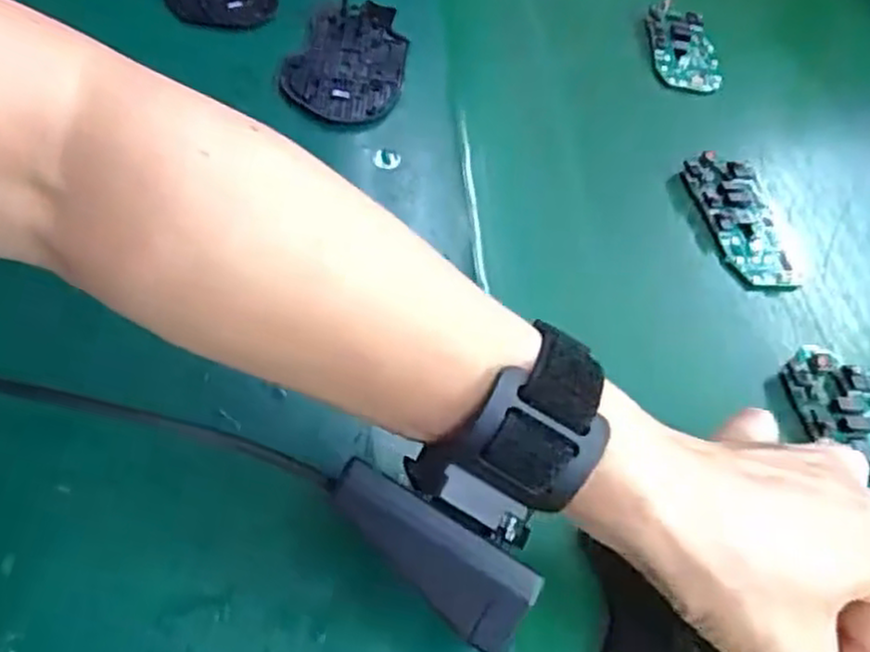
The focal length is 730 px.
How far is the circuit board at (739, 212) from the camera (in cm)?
40.7
